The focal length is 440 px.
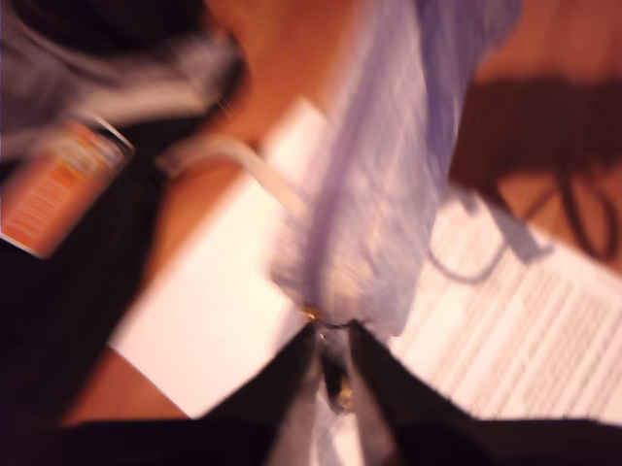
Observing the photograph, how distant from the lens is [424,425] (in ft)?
0.20

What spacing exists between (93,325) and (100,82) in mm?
173

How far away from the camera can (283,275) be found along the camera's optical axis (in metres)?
0.28

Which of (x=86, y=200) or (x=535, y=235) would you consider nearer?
(x=535, y=235)

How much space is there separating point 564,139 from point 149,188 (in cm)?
27.9

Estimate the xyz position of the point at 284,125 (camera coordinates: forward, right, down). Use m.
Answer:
(0.323, -0.024, -0.083)

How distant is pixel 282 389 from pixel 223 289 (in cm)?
20.1

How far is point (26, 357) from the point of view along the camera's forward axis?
26.3 cm

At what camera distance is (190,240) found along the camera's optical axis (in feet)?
0.98

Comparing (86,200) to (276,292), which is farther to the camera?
(86,200)

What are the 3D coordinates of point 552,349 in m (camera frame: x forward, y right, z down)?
(0.251, 0.133, 0.063)

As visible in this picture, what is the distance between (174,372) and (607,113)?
1.087 feet

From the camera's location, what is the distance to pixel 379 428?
3.49 inches

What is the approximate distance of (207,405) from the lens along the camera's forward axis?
26.0 cm

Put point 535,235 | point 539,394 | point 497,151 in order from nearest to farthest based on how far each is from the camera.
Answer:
point 539,394 → point 535,235 → point 497,151

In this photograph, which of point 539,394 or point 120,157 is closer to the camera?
point 539,394

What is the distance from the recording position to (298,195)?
0.989 feet

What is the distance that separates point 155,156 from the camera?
1.002 ft

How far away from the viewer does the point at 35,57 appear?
287 millimetres

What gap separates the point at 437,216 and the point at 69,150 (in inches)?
9.86

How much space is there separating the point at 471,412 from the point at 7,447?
0.856ft

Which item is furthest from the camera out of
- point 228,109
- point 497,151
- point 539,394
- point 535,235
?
point 228,109

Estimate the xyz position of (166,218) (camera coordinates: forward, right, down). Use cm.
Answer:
(30.6, -10.5, -1.4)
